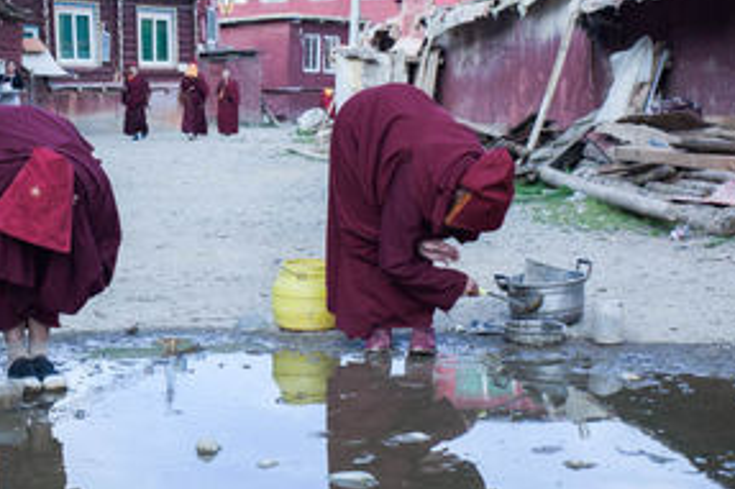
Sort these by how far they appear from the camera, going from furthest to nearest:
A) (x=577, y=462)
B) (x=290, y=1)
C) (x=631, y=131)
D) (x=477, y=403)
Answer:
(x=290, y=1) > (x=631, y=131) > (x=477, y=403) > (x=577, y=462)

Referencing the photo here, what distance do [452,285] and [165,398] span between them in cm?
125

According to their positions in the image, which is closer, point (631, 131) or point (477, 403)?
point (477, 403)

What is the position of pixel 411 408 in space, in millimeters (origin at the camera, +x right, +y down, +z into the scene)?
(145, 564, 3841)

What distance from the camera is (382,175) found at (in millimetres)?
4344

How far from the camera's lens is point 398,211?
4241 millimetres

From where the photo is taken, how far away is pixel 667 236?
7957 mm

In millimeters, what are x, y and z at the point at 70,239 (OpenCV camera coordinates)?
(-988, -18, 3596)

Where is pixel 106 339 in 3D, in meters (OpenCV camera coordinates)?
(-1.15, 0.42, 4.77)

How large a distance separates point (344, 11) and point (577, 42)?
32521 millimetres

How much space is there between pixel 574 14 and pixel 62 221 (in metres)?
9.30

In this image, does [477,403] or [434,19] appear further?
[434,19]

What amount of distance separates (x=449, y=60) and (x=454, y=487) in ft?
47.5

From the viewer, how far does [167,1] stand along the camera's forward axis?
30.3 meters

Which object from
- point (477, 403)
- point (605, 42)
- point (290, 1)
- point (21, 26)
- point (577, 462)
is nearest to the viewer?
point (577, 462)

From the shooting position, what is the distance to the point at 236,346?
470 centimetres

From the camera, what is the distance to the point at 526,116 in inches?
523

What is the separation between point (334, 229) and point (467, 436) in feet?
4.49

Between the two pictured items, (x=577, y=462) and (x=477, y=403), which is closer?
(x=577, y=462)

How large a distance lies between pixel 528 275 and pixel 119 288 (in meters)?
2.26

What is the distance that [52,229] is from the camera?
3.51 metres

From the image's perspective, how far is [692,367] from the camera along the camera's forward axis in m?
4.53

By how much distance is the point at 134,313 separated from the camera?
17.3 ft
